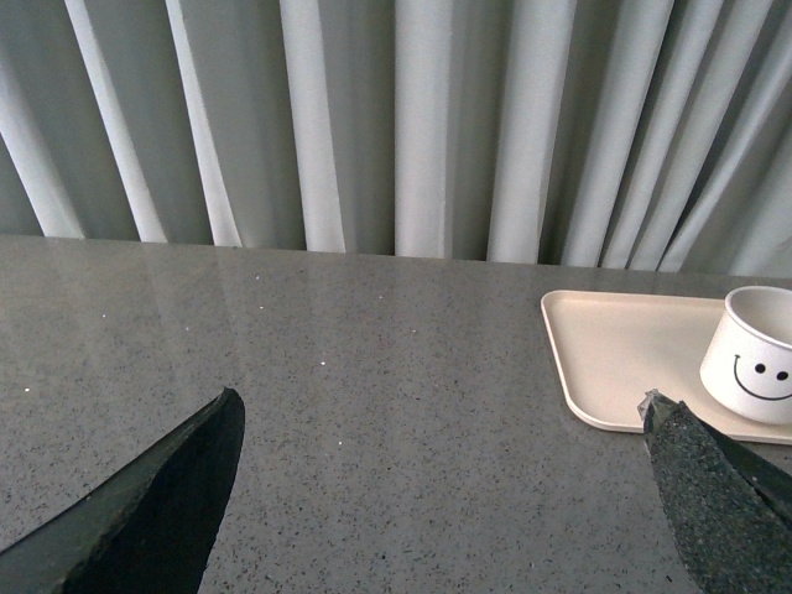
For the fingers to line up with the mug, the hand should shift 279 millimeters to the right.
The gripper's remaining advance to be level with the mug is 243 millimeters.
